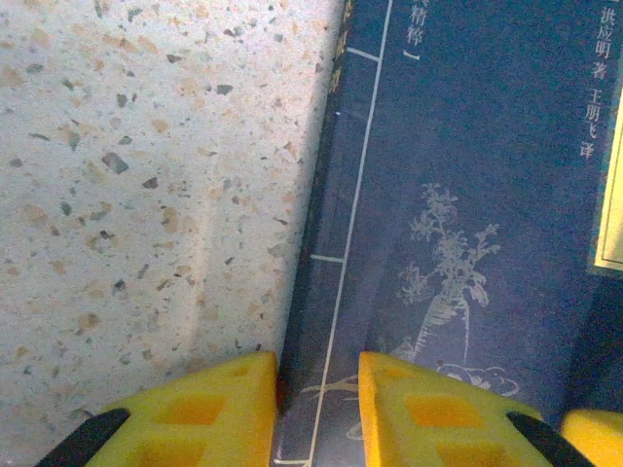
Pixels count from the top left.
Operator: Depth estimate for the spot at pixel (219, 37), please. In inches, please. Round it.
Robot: 3 inches
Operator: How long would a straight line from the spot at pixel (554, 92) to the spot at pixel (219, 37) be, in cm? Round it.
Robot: 9 centimetres
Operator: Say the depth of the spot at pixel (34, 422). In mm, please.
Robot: 73 millimetres
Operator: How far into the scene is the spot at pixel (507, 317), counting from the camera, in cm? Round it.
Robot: 10 centimetres
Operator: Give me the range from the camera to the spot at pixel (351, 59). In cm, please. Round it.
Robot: 9 centimetres
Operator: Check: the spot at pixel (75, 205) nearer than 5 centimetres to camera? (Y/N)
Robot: N
